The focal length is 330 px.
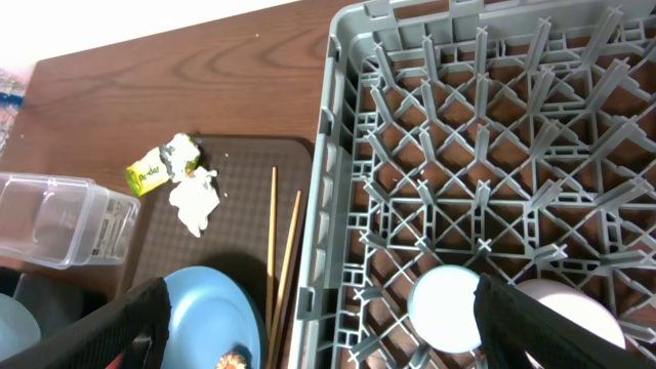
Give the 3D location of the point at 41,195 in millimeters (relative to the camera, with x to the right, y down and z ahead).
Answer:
(-584, 27, 681)

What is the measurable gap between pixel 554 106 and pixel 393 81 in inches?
7.04

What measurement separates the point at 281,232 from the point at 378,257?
137 millimetres

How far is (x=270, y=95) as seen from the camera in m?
0.530

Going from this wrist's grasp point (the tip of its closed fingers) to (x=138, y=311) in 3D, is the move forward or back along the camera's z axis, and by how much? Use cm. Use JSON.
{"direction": "back", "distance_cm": 2.3}

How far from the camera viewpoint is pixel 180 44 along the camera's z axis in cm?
66.5

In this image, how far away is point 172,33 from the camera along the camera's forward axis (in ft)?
2.259

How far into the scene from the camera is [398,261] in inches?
14.70

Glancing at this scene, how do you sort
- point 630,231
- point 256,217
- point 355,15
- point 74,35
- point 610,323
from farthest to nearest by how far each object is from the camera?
point 74,35
point 256,217
point 355,15
point 630,231
point 610,323

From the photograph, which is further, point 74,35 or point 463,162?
point 74,35

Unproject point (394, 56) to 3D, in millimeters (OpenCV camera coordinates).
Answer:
(93, -168, 444)

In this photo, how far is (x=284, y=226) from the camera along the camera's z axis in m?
0.448

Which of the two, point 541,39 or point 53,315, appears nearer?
point 541,39

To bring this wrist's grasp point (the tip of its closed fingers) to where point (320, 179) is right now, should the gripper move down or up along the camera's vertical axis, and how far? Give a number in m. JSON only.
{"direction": "up", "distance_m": 0.037}

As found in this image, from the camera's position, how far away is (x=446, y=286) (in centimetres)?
24.6

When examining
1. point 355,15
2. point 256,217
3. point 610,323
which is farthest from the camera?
point 256,217

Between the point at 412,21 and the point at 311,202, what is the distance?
251 millimetres

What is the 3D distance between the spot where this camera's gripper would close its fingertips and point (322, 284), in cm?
26.0

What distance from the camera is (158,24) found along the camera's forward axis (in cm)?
67.5

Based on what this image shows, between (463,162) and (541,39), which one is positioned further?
(463,162)

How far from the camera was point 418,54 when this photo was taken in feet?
1.408

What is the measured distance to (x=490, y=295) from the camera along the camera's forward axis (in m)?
0.092

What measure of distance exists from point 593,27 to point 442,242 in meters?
0.278

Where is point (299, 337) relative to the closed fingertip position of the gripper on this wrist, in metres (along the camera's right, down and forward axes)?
(-0.022, 0.107, 0.208)

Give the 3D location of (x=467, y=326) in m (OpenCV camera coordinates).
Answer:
(0.102, 0.103, 0.236)

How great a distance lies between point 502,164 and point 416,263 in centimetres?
14.4

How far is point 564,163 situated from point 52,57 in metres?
1.145
